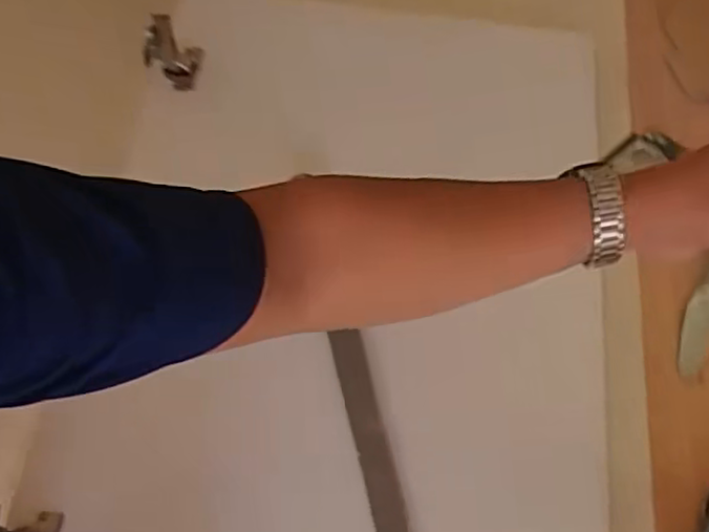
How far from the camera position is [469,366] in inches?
21.05

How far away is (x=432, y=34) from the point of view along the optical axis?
2.611ft

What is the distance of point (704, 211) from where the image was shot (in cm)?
43.2

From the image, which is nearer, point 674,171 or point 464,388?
point 674,171

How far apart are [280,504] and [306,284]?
0.250 meters

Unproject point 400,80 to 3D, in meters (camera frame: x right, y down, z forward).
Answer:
(0.055, -0.220, 0.874)

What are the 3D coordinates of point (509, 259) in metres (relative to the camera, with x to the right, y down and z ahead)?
(0.092, -0.003, 0.427)

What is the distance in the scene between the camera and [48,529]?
555 millimetres

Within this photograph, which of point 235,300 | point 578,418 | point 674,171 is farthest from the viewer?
point 578,418

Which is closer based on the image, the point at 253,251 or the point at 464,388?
the point at 253,251

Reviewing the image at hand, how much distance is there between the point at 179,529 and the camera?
1.849ft

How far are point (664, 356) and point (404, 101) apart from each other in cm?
42.7

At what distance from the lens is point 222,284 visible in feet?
1.150

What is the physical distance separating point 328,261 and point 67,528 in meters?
0.341

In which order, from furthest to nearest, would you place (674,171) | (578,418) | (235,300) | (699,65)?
(699,65) > (578,418) > (674,171) > (235,300)

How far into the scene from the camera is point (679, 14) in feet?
2.562

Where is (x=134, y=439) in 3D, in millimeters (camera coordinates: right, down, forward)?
(-173, 136, 564)

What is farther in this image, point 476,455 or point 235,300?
point 476,455

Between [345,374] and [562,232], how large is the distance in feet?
0.678

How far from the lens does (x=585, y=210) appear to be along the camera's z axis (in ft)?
1.409

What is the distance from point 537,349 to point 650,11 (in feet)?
1.544

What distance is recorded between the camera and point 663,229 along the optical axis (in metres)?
0.445

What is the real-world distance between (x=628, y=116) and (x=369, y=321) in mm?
576
